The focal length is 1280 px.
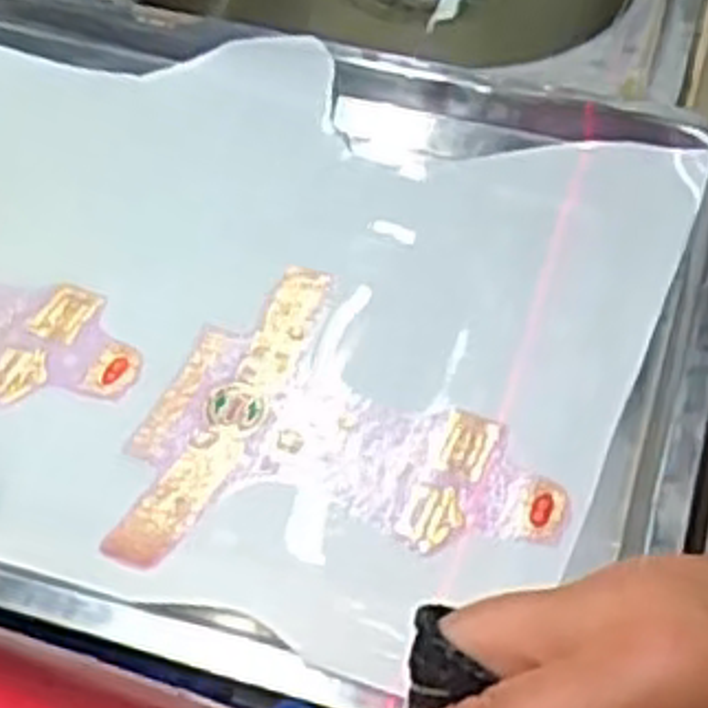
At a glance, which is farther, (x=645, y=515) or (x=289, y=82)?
(x=289, y=82)

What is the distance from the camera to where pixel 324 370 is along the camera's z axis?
18.08 inches

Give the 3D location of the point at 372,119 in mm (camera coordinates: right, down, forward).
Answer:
(8, -100, 540)

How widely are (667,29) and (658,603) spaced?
367 mm

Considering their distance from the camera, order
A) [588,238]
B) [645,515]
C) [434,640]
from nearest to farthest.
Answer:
[434,640]
[645,515]
[588,238]

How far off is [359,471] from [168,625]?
0.276 ft

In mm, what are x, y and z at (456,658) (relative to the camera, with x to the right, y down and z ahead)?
(23, 69, 296)

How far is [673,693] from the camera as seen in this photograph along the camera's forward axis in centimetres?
26.7

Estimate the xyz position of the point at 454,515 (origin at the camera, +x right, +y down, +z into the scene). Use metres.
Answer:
(0.032, 0.051, 0.414)

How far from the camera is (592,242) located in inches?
19.39

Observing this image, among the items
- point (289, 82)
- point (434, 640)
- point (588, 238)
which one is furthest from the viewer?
point (289, 82)

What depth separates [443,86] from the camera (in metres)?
0.535

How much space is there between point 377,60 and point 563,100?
82 millimetres

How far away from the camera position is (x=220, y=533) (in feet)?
1.341

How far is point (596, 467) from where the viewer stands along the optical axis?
1.382 ft

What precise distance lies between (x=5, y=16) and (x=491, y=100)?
229 mm

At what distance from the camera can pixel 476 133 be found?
0.529m

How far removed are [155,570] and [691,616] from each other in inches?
7.11

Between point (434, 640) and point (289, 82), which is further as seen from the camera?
point (289, 82)

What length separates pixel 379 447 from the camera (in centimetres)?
43.3

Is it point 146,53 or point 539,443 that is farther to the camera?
point 146,53

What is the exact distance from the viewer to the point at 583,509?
41.0 centimetres

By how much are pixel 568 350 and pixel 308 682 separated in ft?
0.527
